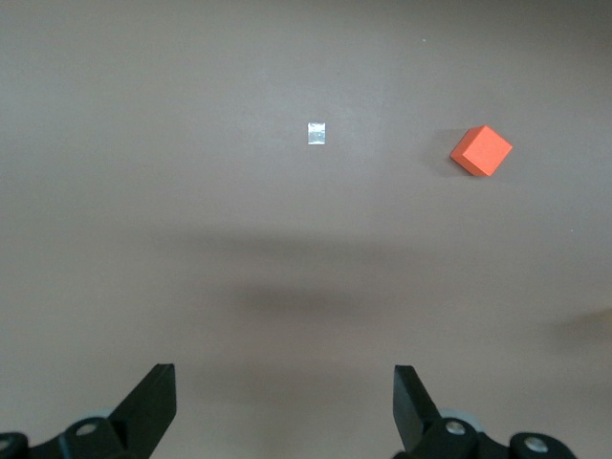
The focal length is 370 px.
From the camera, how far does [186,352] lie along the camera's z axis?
0.589 meters

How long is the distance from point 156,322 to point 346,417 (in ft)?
1.131

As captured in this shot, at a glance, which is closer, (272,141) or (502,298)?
(272,141)

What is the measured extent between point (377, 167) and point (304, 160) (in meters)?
0.106

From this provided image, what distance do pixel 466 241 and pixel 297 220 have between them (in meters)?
0.257

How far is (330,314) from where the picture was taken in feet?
1.897

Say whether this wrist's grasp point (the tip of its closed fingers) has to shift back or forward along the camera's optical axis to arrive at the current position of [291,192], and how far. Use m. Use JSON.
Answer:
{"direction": "forward", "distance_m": 0.382}

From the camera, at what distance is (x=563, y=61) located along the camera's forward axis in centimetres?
51.7

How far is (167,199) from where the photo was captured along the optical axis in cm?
54.8

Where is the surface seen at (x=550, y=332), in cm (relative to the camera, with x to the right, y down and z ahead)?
(38.4, 15.7, 58.4)

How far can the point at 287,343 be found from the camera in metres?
0.587

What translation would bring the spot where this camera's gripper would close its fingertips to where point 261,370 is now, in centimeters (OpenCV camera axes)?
(-6.6, 15.8, 43.0)

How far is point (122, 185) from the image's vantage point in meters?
0.544

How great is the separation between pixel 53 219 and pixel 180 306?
0.754 ft

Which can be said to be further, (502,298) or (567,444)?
(567,444)

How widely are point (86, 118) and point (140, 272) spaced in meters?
0.236

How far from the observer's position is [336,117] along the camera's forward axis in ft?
1.734

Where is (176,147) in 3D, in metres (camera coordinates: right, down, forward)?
(-0.192, -0.124, 0.535)

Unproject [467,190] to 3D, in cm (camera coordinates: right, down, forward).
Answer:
(23.4, -6.3, 54.7)

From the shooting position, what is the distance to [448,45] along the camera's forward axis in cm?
51.3

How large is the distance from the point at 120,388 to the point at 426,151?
608 mm

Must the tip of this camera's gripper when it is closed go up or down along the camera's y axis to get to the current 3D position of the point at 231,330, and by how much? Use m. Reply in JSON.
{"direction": "down", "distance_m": 0.090}

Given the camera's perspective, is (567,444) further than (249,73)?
Yes

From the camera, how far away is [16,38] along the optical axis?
510 millimetres

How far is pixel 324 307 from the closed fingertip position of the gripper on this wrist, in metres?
0.417
